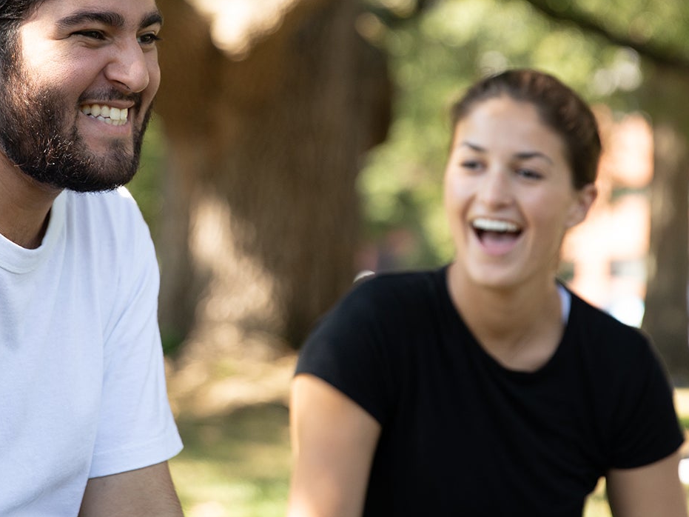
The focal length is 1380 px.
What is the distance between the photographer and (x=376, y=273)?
10.5 feet

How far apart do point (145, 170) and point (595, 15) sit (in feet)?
33.9

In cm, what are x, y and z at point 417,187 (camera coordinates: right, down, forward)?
(179, -177, 3428)

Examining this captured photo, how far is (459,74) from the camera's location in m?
19.4

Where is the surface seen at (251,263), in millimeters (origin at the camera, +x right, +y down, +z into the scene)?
(-720, 37, 10739)

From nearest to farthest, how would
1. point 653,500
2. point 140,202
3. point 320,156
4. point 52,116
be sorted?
point 52,116 → point 653,500 → point 320,156 → point 140,202

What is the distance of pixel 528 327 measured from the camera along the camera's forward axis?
3159 mm

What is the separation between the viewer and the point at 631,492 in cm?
308

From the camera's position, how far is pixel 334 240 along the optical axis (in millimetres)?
11007

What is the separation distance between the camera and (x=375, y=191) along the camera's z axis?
36765mm

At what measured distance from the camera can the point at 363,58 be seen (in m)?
11.5

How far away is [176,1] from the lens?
833 centimetres

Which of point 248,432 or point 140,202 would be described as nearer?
point 248,432

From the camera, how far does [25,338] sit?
2367 mm

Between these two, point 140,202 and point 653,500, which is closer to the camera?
point 653,500

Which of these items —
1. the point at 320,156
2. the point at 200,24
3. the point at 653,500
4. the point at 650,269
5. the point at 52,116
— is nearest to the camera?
the point at 52,116

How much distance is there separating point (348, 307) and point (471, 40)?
54.2ft

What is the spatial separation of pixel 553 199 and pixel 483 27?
16.3 meters

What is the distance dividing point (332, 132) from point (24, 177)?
8.47m

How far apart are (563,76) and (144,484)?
16.3 metres

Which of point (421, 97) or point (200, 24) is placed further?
point (421, 97)

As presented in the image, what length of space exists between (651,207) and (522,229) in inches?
640

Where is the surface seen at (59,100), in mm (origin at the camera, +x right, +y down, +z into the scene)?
(-512, -284, 2462)
